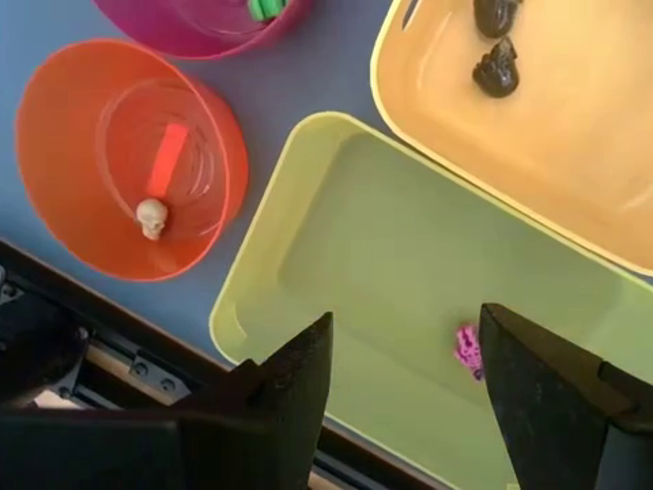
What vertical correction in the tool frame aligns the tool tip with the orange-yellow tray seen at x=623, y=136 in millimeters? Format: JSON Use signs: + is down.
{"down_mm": -35}
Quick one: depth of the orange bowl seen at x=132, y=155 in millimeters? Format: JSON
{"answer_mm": 262}
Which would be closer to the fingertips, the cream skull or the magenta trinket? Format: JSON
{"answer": "magenta trinket"}
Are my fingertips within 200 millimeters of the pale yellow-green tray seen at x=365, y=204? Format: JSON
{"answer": true}
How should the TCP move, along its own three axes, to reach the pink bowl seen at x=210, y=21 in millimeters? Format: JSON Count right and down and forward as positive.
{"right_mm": -86, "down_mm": -90, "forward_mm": 158}
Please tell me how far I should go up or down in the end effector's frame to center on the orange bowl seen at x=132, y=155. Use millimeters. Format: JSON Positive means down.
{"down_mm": -19}
